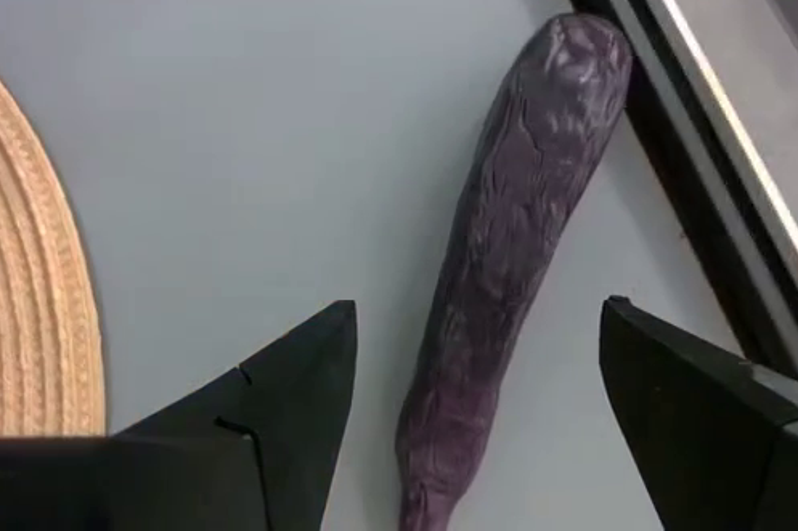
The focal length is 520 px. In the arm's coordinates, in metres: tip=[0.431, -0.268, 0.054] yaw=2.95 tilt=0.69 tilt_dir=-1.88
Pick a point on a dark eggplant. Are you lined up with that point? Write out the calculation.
Dark eggplant: at (511, 243)
Where the gripper would land if it went straight down: (469, 343)
Gap right in the picture ~ 0.011 m
Gap up in the picture ~ 0.026 m
Picture right, in the arm's axes = (cos(yaw), sin(yaw)) = (cos(2.95), sin(2.95)) = (-0.982, 0.190)
Picture up, in the arm's axes = (-sin(yaw), cos(yaw)) = (-0.190, -0.982)
Move = gap right * picture right + gap up * picture up = 0.011 * (-0.982, 0.190) + 0.026 * (-0.190, -0.982) = (-0.016, -0.023) m
Goal = tip + move = (0.431, -0.268) + (-0.016, -0.023) = (0.415, -0.291) m
Length of the move = sqrt((-0.016)**2 + (-0.023)**2) = 0.028 m
Lined up (within 0.02 m)? 0.028 >= 0.02, so no
